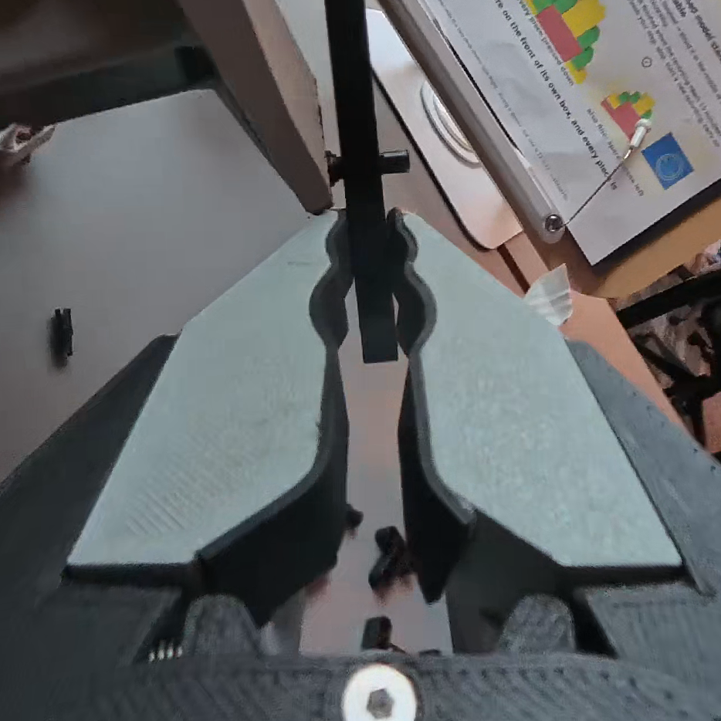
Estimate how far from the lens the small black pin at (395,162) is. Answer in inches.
Approximately 4.9 in
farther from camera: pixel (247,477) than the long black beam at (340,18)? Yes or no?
No
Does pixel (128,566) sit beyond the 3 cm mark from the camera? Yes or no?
Yes
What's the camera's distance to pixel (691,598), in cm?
Approximately 6.5 cm
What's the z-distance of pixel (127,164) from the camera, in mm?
Approximately 259 mm
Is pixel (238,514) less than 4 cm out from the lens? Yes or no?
No
